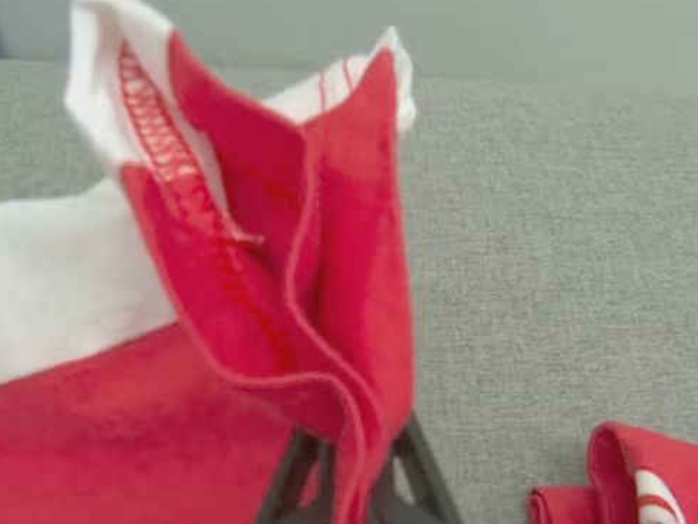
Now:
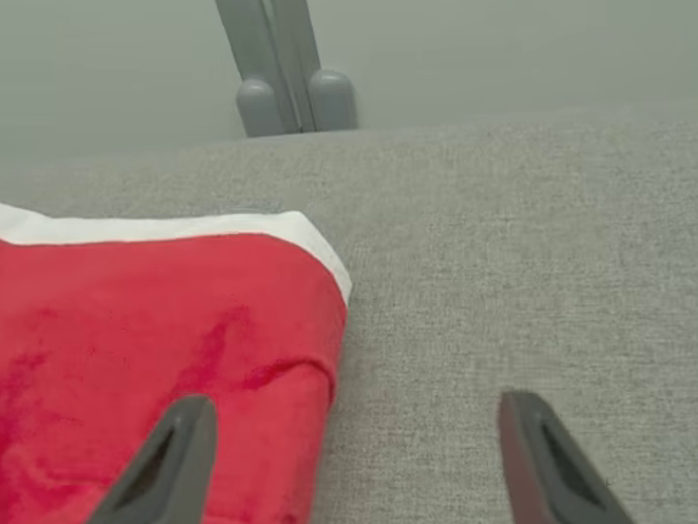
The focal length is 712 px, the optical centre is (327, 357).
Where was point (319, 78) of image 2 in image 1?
out of view
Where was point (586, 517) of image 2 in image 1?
on the gripper
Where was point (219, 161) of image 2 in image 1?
out of view
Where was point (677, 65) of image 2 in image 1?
out of view
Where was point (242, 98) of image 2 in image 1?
out of view
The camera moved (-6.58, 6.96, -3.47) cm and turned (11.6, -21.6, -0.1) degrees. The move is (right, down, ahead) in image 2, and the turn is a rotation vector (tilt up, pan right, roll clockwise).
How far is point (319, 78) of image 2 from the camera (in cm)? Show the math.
Same point in image 1: out of view, so can't triangulate
Estimated depth ≈ 63.9 cm
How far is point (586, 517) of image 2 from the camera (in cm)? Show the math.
Same point in image 1: it moves with the camera, so can't triangulate
Estimated depth ≈ 8.3 cm
